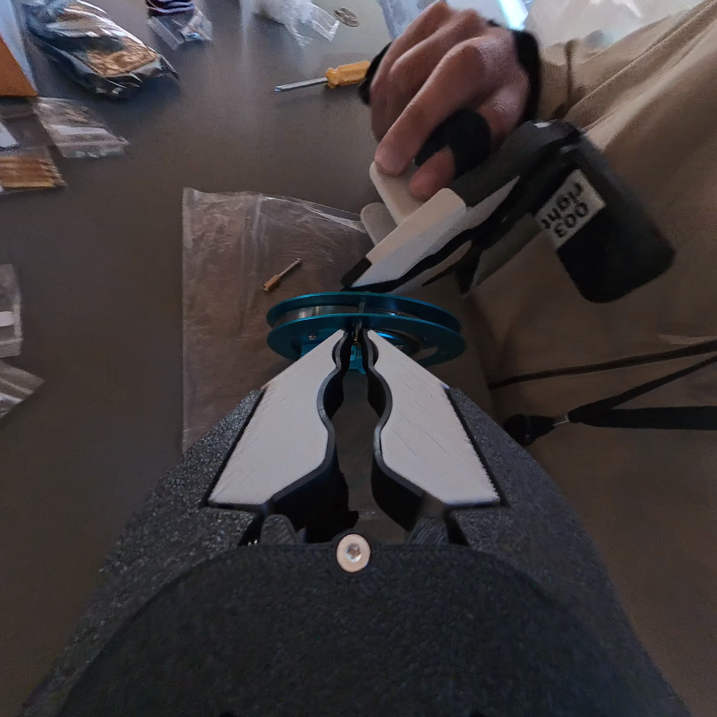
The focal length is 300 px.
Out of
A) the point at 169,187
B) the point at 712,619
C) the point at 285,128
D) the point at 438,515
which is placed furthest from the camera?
the point at 285,128

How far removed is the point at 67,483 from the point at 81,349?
81mm

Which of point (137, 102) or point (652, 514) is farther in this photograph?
point (137, 102)

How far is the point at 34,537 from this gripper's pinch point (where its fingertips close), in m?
0.206

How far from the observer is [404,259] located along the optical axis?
5.63 inches

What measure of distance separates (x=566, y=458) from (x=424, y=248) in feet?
0.731

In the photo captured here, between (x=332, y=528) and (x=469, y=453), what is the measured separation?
0.553 ft

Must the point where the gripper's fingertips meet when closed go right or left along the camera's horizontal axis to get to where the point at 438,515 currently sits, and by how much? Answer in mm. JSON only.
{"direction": "right", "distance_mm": 17}

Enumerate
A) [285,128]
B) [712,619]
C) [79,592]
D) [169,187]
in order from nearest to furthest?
1. [79,592]
2. [712,619]
3. [169,187]
4. [285,128]

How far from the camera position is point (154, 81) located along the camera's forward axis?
0.278 m

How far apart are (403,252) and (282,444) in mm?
105

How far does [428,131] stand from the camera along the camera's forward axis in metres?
0.146

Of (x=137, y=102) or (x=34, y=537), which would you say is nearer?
(x=34, y=537)

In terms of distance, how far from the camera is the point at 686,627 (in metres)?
0.190

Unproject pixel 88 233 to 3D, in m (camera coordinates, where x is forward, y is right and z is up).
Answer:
(0.218, -0.196, 0.090)

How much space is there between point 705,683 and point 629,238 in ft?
0.878

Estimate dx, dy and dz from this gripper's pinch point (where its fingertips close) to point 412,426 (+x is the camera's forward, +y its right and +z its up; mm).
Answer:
(-72, 15, -33)

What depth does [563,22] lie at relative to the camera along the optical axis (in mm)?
1486

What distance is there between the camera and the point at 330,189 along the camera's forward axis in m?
0.305

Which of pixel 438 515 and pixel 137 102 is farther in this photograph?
pixel 137 102

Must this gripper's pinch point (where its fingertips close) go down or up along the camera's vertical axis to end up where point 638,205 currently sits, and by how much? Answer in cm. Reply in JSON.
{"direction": "up", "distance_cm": 7.1}

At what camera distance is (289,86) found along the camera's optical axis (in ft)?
1.048

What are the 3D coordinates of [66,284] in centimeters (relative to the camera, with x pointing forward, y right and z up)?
(20.3, -19.8, 5.0)

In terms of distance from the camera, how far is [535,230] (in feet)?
0.900

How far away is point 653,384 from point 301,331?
24.1cm

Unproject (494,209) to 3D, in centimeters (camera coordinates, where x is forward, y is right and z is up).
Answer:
(16.3, 7.4, 8.1)

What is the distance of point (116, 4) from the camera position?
0.293m
